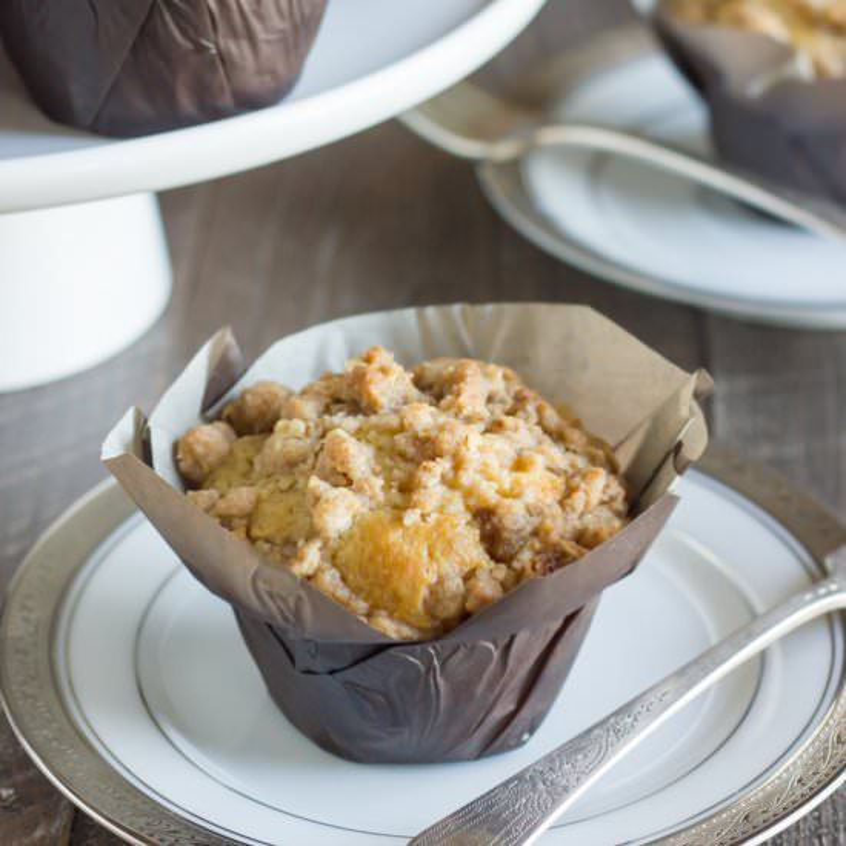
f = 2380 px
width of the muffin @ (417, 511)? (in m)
~0.09 m
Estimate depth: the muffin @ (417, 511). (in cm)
~41 cm
